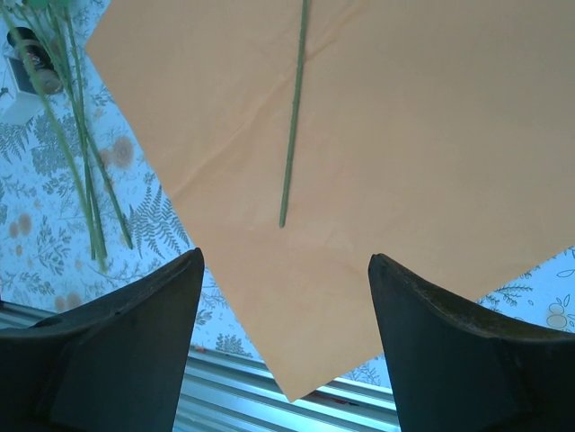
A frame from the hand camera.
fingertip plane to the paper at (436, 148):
16.4cm
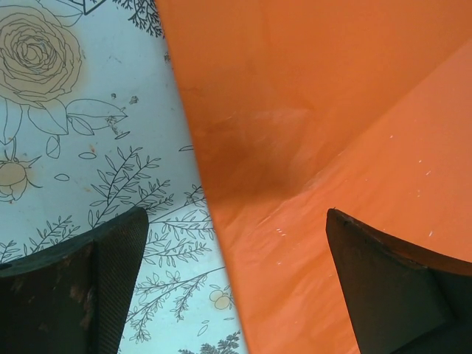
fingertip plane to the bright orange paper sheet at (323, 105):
6.0cm
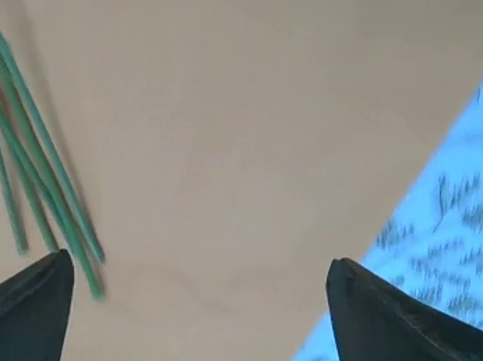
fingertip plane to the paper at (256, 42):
12.8cm
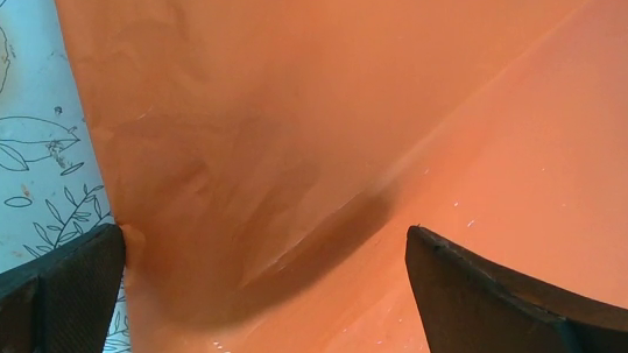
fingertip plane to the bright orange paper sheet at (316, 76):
5.0cm
